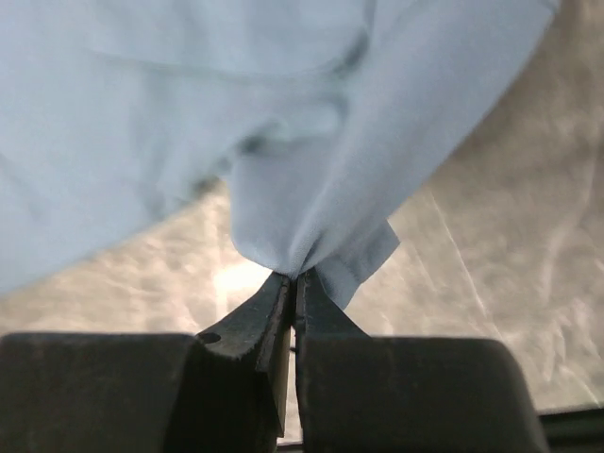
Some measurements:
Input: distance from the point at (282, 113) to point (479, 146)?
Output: Approximately 4.5 in.
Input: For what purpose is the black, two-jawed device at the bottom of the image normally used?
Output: Gripping and holding objects
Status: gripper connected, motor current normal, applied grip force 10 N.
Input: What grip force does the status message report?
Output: 10 N
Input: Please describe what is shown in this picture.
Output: A black gripper is pinching a piece of light blue fabric above a beige, marbled surface.
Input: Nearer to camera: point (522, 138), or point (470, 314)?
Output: Point (522, 138).
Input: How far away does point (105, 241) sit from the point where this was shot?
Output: Approximately 11.6 in.
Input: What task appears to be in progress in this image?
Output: Handling a piece of fabric
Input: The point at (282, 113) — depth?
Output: Approximately 8.8 in.
